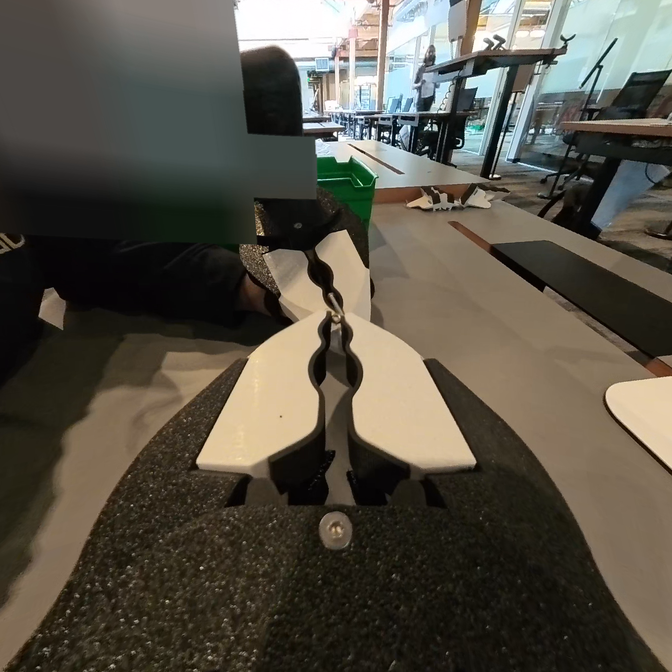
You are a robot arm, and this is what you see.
I need to know which of the point at column 240, row 366 and the point at column 439, row 87 is farther from the camera. The point at column 439, row 87.
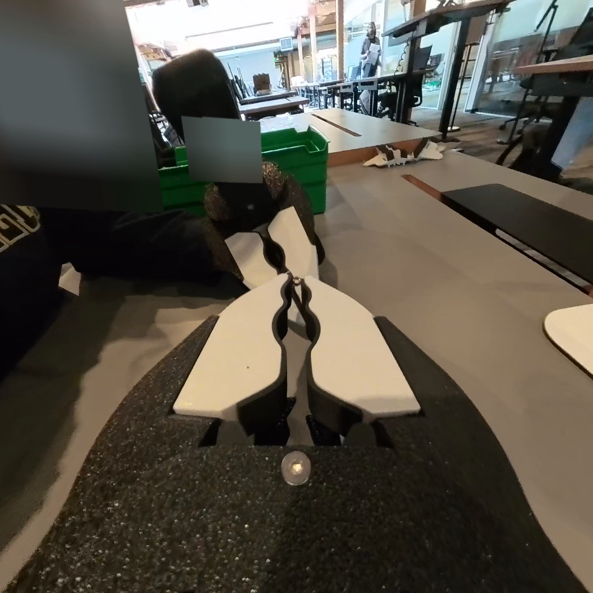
I need to know which of the point at column 481, row 58 and the point at column 487, row 222 is farther from the camera. The point at column 481, row 58.
